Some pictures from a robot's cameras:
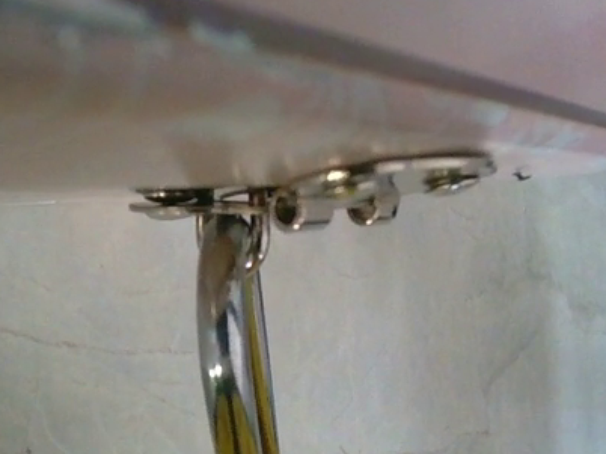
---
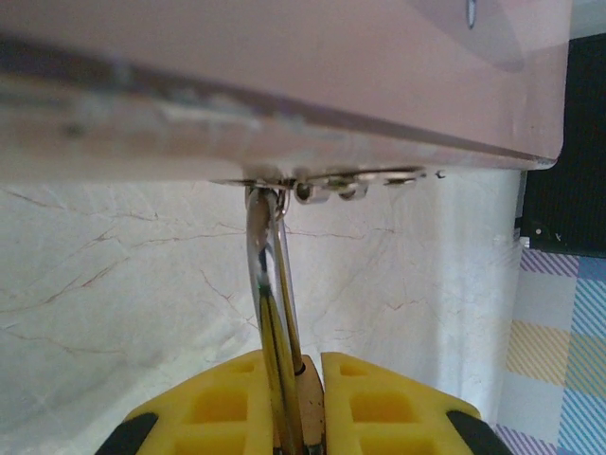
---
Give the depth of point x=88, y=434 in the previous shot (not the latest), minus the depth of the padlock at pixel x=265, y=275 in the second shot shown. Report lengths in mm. 37 millimetres.
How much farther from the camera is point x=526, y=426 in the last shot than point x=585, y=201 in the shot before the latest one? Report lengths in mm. 236 millimetres.
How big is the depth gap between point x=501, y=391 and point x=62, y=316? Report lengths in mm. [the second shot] 501 millimetres.
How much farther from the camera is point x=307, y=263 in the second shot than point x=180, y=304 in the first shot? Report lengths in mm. 42 millimetres.
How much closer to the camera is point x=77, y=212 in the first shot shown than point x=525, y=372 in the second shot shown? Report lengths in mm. 500 millimetres.
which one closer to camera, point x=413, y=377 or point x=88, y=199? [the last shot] Point x=88, y=199.
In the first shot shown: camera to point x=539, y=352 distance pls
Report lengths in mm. 288 millimetres.
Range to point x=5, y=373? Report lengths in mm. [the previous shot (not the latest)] 95 millimetres.
